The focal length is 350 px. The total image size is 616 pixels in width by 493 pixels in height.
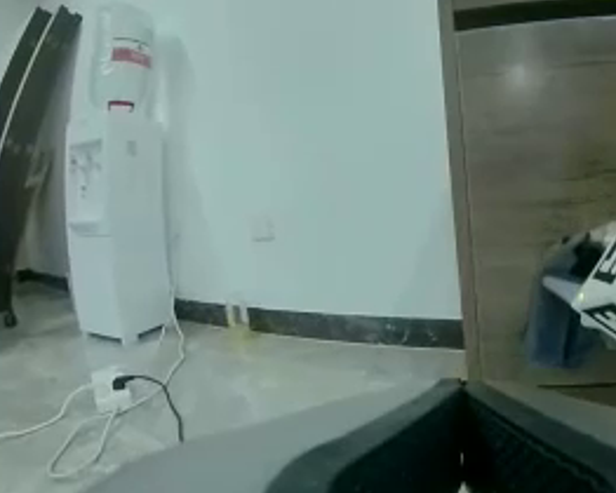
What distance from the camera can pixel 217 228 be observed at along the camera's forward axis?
4.479 feet

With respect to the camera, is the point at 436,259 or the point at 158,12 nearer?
the point at 436,259

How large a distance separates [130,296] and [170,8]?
119.0cm

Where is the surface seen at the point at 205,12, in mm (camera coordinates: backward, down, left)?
(-1306, -897, 467)

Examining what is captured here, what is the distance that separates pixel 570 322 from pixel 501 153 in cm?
20.1

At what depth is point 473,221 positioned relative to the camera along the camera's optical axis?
1.189 ft

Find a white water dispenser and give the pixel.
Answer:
(116, 181)

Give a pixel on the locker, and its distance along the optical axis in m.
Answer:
(603, 125), 0.266 m

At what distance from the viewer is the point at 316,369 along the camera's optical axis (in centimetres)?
97.8

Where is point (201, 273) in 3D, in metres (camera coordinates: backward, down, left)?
(-1.452, 0.106, 0.415)

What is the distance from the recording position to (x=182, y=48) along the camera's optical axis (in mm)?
1394

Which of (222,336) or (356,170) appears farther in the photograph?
(222,336)

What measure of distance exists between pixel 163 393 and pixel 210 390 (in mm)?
119

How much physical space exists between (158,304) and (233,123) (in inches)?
29.06

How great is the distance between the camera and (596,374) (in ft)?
1.00

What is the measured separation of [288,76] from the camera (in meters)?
1.11

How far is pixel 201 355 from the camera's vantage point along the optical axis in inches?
45.77

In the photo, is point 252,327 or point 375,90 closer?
point 375,90

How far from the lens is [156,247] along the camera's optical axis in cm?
144.4
